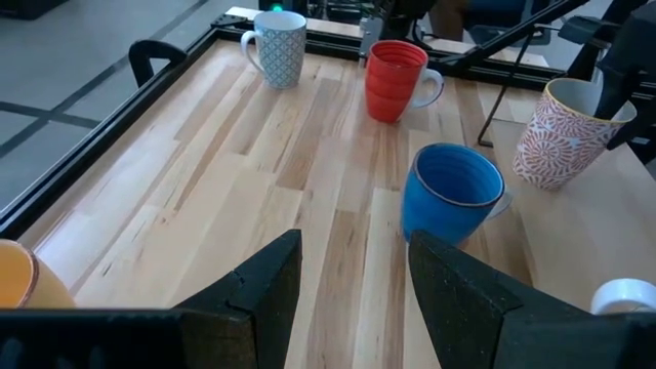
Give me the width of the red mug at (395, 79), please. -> 11.6 centimeters.
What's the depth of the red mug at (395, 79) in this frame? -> 47.0 centimeters.
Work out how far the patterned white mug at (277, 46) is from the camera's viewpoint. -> 52.0 centimeters.
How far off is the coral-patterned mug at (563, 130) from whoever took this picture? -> 34.5 centimeters.
